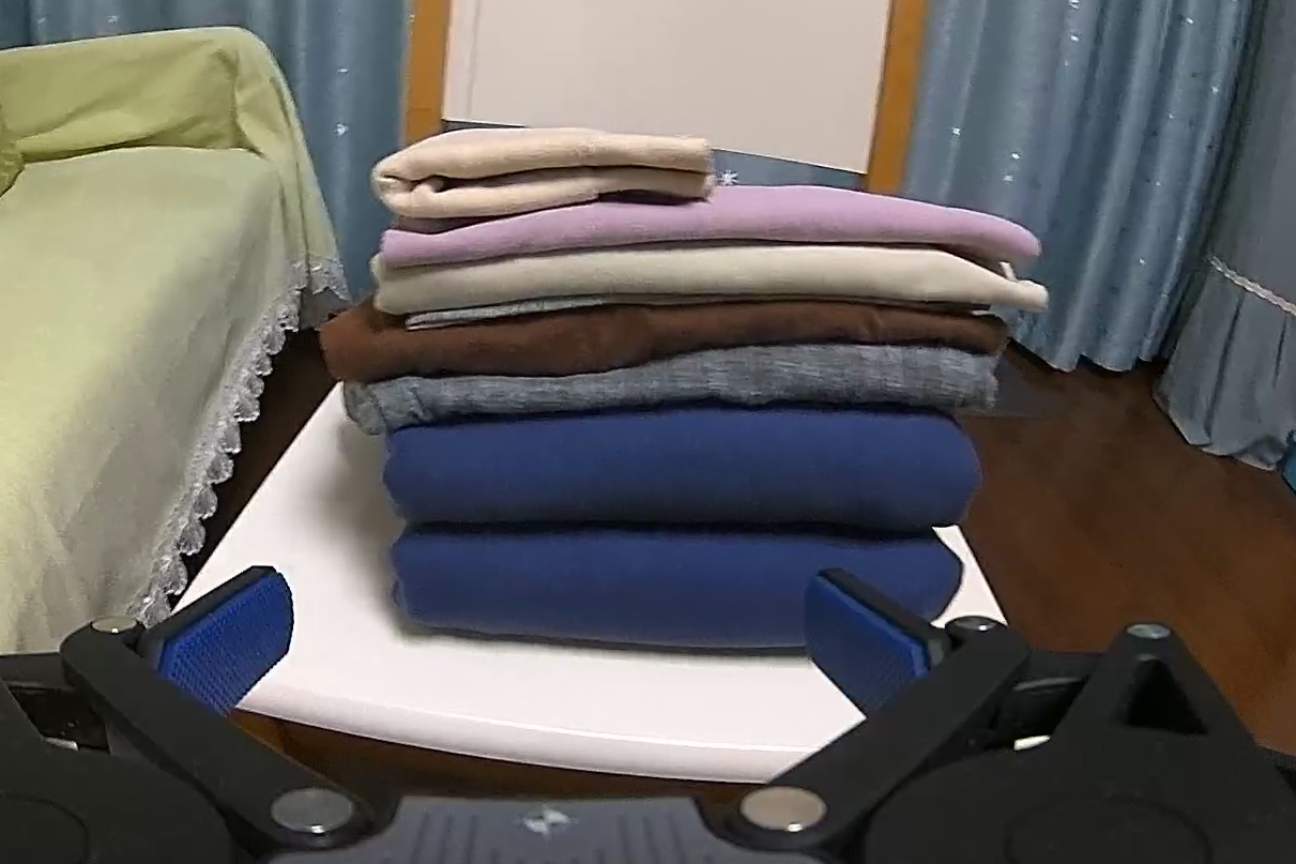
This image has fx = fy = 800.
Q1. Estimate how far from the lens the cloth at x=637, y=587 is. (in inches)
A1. 11.8 inches

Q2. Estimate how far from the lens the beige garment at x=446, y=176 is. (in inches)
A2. 10.4 inches

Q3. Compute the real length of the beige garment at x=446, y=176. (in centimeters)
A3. 11.6 centimeters

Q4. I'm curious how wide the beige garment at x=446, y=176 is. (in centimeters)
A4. 2.7 centimeters

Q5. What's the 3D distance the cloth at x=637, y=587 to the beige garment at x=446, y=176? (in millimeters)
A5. 166 millimeters

